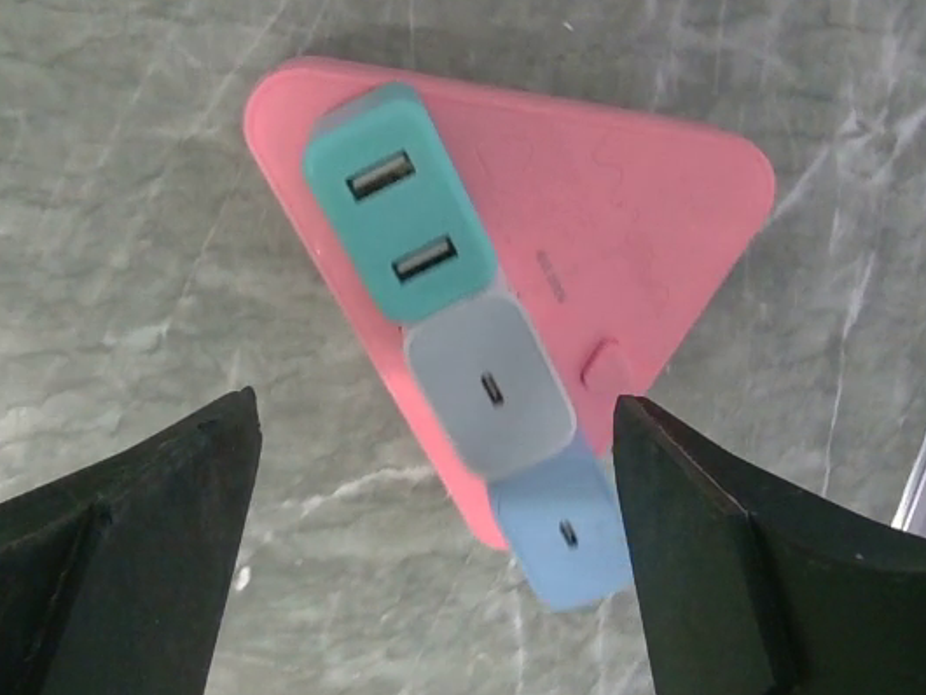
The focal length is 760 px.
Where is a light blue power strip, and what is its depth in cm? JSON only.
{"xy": [378, 163], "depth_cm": 13.9}
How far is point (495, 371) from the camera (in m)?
0.16
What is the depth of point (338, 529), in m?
0.24
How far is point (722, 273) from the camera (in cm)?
19.9
